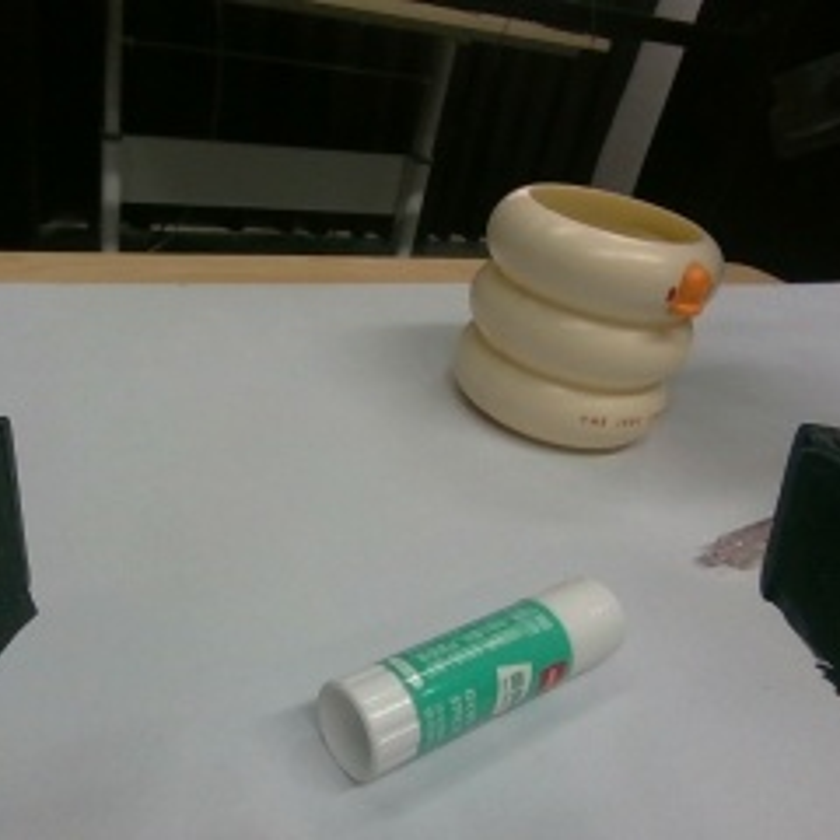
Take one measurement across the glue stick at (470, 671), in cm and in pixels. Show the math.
Physical size ~ 2.4 cm
Edges: (451, 632), (493, 716)
Size in pixels = sqrt((493 - 451)**2 + (716 - 632)**2) = 94 px
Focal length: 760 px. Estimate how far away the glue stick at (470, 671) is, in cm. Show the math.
Depth = focal length * physical size / size in pixels = 760 * 2.4 / 94 = 19.4 cm
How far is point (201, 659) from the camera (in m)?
0.21
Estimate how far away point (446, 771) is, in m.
0.20
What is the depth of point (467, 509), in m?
0.30
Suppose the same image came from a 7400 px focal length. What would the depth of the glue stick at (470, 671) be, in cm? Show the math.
Depth = focal length * physical size / size in pixels = 7400 * 2.4 / 94 = 188.9 cm
